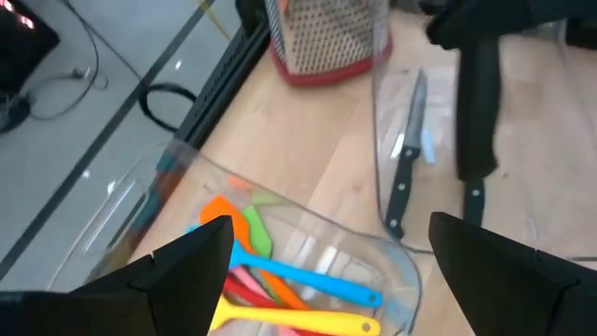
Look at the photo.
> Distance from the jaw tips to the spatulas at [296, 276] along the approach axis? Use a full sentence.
The approach-axis offset between the TCP and the spatulas at [296, 276] is 5.6 inches.
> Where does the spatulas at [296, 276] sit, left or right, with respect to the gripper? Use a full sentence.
With the gripper as reference, the spatulas at [296, 276] sits to the left.
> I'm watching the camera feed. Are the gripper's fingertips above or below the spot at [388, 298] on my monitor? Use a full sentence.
In the frame, the gripper's fingertips are above the spot at [388, 298].
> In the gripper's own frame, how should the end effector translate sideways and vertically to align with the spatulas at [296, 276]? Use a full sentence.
The sideways and vertical offset from the gripper's axis to the spatulas at [296, 276] is 0.6 inches left and 5.5 inches down.
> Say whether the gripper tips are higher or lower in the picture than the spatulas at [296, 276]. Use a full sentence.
In the picture, the gripper tips appear higher than the spatulas at [296, 276].
